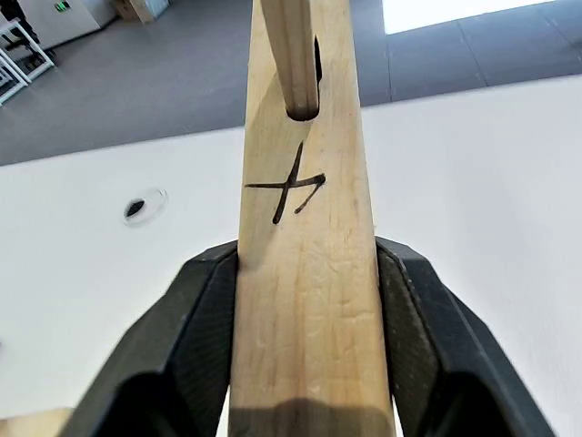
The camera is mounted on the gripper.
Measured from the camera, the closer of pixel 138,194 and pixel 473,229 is pixel 473,229.
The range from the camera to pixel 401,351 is 65 millimetres.
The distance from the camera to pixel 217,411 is 69 millimetres.
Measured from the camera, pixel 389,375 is 74 millimetres away.
